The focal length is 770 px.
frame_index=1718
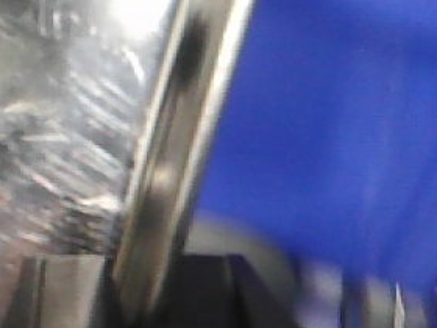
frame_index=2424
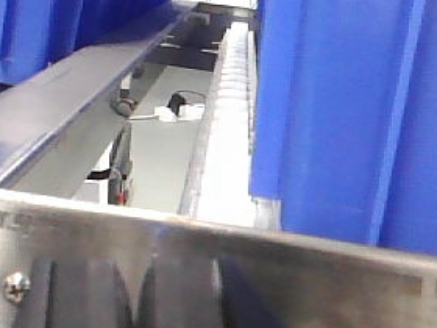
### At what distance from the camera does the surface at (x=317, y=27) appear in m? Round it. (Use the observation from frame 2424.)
0.21 m.

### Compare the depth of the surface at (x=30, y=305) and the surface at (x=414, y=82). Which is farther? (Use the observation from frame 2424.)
The surface at (x=414, y=82).

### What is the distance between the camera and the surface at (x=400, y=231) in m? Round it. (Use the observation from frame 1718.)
0.41 m.

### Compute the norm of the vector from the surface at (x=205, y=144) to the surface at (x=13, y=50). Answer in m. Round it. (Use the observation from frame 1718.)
0.05 m.

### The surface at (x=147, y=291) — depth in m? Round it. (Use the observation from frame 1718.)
0.11 m.

